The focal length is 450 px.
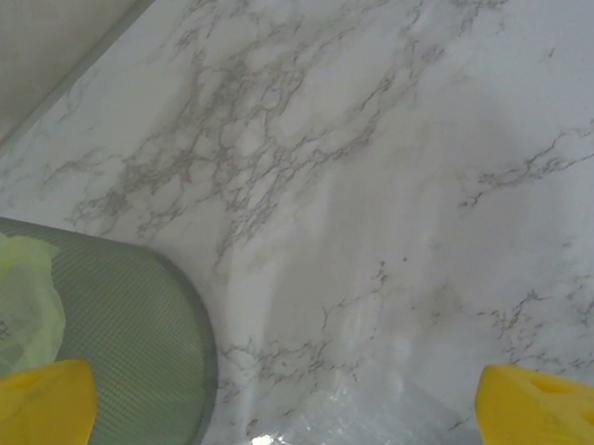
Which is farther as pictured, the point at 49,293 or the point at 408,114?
the point at 408,114

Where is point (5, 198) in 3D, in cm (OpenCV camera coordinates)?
(-33.2, -2.7, 49.3)

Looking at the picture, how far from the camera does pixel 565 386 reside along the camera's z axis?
0.267 ft

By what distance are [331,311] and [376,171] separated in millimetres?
106

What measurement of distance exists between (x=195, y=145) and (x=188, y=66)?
79mm

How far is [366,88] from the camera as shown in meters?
0.333

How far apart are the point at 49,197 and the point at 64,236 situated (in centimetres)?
21.3

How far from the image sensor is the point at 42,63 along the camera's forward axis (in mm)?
475

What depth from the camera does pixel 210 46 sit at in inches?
15.72

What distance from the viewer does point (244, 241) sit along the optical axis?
0.358 m

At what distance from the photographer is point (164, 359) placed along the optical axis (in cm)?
29.1

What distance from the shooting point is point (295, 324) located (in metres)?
0.331

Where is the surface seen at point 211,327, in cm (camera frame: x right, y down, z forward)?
(-6.9, 8.4, 35.6)

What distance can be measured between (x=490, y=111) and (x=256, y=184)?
0.178m

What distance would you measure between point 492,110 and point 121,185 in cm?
32.4

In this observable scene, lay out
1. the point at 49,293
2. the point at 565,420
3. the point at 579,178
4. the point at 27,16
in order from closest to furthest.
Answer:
the point at 565,420 → the point at 49,293 → the point at 579,178 → the point at 27,16

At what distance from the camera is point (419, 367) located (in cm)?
29.2

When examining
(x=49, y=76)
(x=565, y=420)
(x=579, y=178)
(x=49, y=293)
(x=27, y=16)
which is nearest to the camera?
(x=565, y=420)

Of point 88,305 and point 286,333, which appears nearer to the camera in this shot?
point 88,305

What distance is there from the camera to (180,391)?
0.992 ft

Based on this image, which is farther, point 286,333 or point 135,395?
point 286,333

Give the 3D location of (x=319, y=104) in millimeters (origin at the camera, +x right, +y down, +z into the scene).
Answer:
(17, -92, 347)

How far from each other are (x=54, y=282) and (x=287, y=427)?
190 mm
